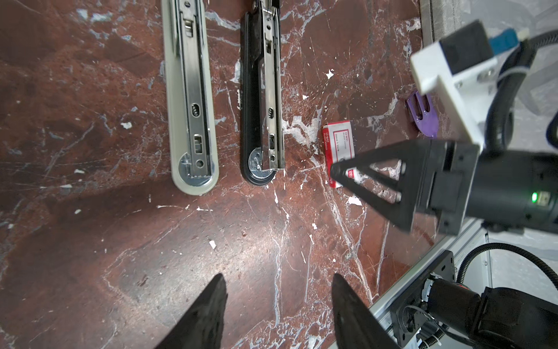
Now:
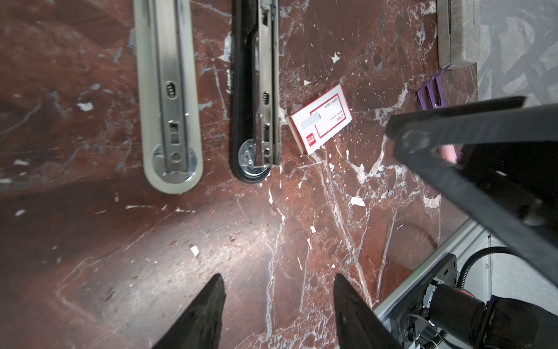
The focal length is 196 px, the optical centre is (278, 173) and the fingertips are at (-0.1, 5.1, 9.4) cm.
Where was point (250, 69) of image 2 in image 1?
[257, 88]
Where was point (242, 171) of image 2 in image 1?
[251, 175]
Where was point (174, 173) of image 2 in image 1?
[196, 177]
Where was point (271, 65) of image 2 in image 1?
[275, 84]
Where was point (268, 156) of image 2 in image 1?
[273, 161]
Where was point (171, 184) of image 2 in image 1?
[193, 187]
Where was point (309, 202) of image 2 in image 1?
[310, 202]
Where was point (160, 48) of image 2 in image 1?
[187, 76]
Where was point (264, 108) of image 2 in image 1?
[270, 121]
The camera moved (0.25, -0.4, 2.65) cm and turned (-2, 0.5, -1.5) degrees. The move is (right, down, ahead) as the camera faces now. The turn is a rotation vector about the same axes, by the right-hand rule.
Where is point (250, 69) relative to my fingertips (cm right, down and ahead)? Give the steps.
In image 1: (257, 88)
Lens distortion: small, but non-square pixels can throw off triangulation
Depth by eye ≈ 15.7 cm
Right of the camera ≈ -2.2 cm
Down from the camera ≈ -7.8 cm
From the fingertips = (right, down, depth) − fingertips = (-2.2, -7.8, 15.7) − (-0.1, 5.1, 9.4) = (-2.1, -12.9, 6.3) cm
Between the fingers? no
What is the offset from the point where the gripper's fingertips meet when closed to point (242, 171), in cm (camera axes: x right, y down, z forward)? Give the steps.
In image 1: (251, 175)
Lens distortion: small
With the camera's turn undone = (251, 175) rotated by (2, -0.5, 1.5) degrees = (249, 167)
Parallax in x = 249 − 242 = 7 px, too small to triangulate
Depth by eye ≈ 16.0 cm
Right of the camera = (x − centre x) × depth ÷ focal length = (242 − 278) × 16.0 ÷ 196 = -2.9 cm
Down from the camera = (y − centre y) × depth ÷ focal length = (171 − 173) × 16.0 ÷ 196 = -0.2 cm
From the fingertips = (right, down, depth) − fingertips = (-2.9, -0.2, 16.0) − (-0.1, 5.1, 9.4) = (-2.8, -5.3, 6.6) cm
Between the fingers? no
